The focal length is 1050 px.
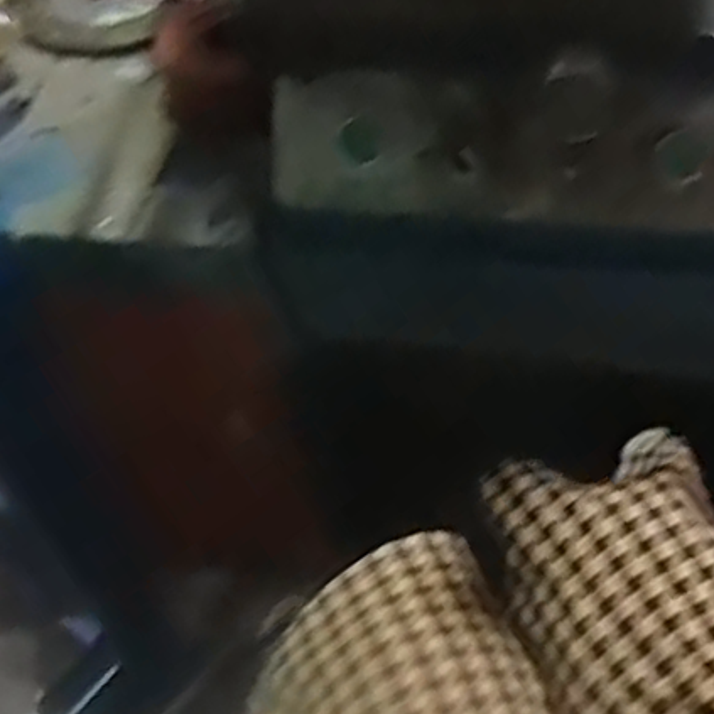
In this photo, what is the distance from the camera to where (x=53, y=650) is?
1.100 metres

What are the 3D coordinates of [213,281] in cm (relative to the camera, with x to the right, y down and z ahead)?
(-9.0, -4.7, 67.8)

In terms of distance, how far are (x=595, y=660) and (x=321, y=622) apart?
12.3 centimetres

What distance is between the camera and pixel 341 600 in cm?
46.9

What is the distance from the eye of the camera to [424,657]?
0.433 m

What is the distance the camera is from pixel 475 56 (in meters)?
0.583

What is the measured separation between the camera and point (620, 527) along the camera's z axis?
440 millimetres

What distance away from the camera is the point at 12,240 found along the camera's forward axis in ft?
2.242

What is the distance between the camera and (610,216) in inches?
24.58

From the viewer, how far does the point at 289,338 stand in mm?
697

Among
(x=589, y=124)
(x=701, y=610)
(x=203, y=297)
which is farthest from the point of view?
(x=203, y=297)

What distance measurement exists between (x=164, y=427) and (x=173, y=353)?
0.060 meters

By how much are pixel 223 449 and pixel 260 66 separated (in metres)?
0.268

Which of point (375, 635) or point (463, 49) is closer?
point (375, 635)

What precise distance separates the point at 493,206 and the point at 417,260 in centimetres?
6.2

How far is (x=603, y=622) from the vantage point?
0.423m

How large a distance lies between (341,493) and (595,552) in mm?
322

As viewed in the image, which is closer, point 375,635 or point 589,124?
point 375,635

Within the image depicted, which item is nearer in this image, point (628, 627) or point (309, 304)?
point (628, 627)

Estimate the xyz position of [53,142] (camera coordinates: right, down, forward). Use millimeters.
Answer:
(-200, -141, 723)

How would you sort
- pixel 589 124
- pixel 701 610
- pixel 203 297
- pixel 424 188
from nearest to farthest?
pixel 701 610 < pixel 589 124 < pixel 424 188 < pixel 203 297

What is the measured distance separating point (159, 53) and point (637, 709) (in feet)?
1.757

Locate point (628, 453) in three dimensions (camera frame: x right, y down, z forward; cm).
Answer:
(13.7, 4.8, 52.2)
